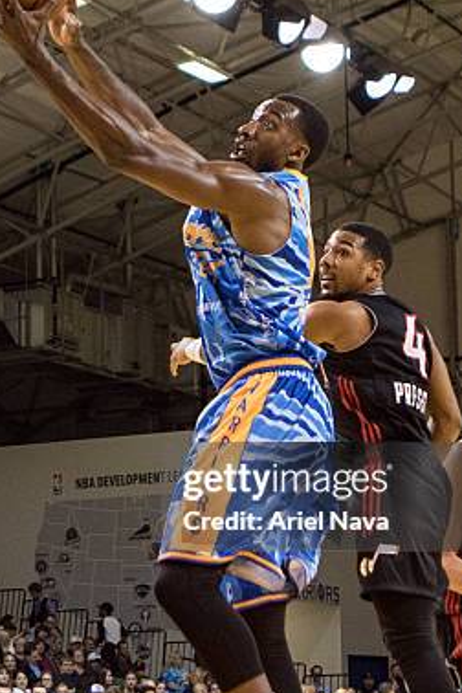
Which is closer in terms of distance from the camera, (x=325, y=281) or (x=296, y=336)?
(x=296, y=336)

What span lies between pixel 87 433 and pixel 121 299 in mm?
3822

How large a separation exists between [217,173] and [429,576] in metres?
1.38

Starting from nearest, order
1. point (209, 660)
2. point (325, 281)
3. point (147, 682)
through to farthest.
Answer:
point (209, 660) < point (325, 281) < point (147, 682)

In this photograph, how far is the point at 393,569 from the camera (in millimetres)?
4164

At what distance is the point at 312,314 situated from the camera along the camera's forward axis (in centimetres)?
433

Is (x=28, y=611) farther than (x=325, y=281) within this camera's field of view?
Yes

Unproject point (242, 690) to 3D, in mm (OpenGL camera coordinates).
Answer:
(27, -767, -3396)

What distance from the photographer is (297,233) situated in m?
3.85

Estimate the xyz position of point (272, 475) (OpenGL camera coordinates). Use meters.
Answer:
(0.10, -0.31, -3.62)

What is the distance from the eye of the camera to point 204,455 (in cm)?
359

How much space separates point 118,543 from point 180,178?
62.5 ft

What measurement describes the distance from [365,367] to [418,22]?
18275mm

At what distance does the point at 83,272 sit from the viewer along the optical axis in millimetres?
26053

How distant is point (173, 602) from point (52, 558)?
1963 centimetres

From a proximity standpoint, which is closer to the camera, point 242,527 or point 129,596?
point 242,527

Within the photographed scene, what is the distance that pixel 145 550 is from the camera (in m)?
21.9

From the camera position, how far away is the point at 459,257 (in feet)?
87.2

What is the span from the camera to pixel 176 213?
25.2 m

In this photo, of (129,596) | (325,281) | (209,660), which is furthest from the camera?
(129,596)

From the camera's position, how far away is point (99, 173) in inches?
910

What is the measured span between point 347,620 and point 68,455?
5.16m

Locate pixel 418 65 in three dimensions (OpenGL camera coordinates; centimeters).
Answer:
(286, 428, -2286)
